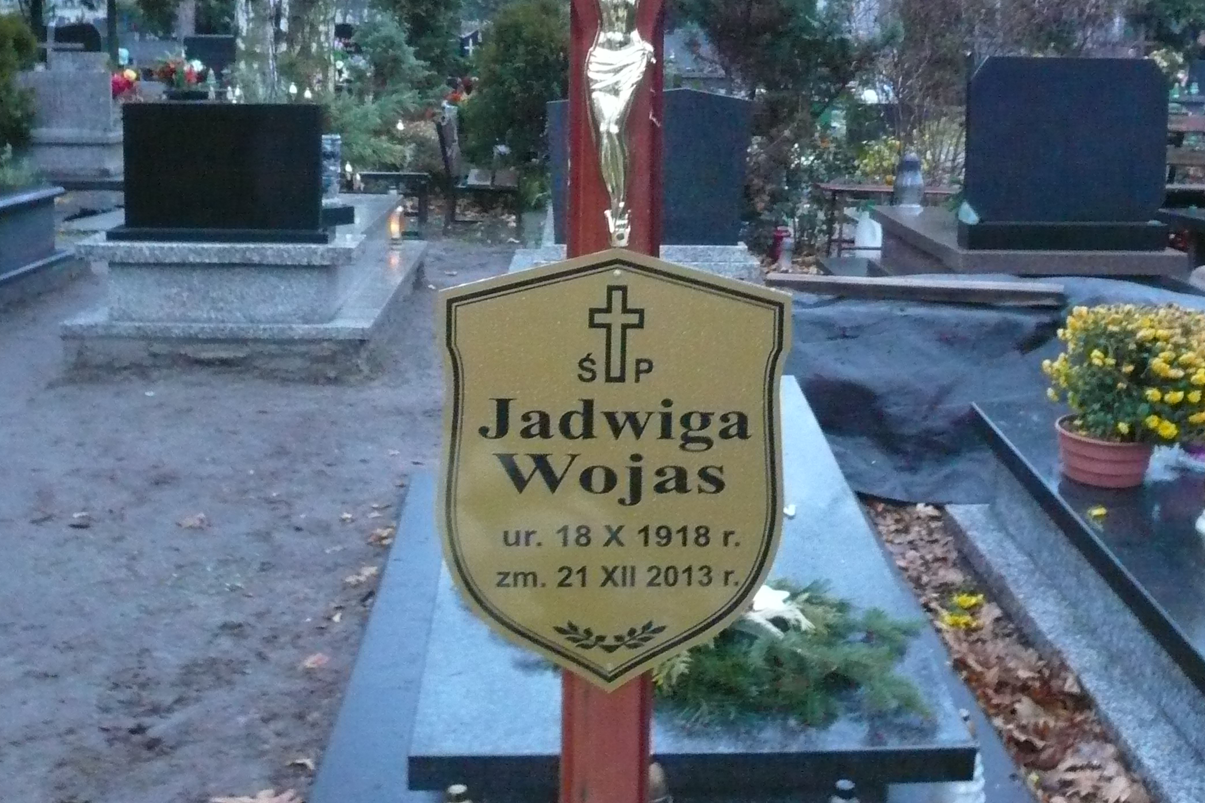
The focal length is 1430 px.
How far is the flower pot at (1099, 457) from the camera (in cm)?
315.1
